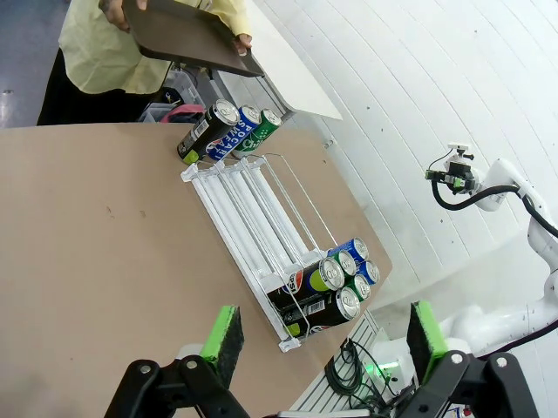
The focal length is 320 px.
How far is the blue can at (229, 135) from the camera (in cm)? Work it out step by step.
Physical size ~ 13.5 cm
Opposite edges: (209, 156), (256, 109)
Apparent size = sqrt((256 - 209)**2 + (156 - 109)**2) = 66 px
Depth = focal length * physical size / apparent size = 320 * 13.5 / 66 = 65.5 cm
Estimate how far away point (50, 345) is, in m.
0.278
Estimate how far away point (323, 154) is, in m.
1.110
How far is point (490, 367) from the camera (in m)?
0.078
